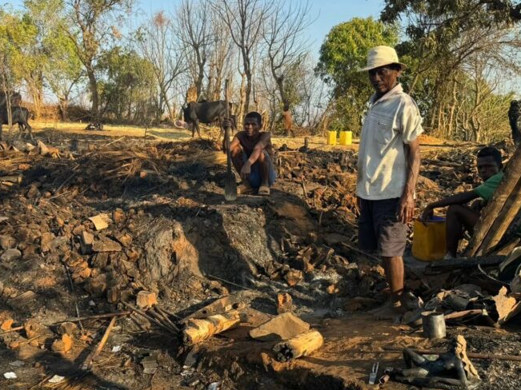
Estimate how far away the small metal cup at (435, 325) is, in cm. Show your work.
Endpoints: (434, 311), (434, 340)
Physical size: about 16.3 cm
Size in pixels = 340 - 311 = 29 px
Focal length: about 550 px
Depth = focal length * physical size / size in pixels = 550 * 16.3 / 29 = 309.1 cm
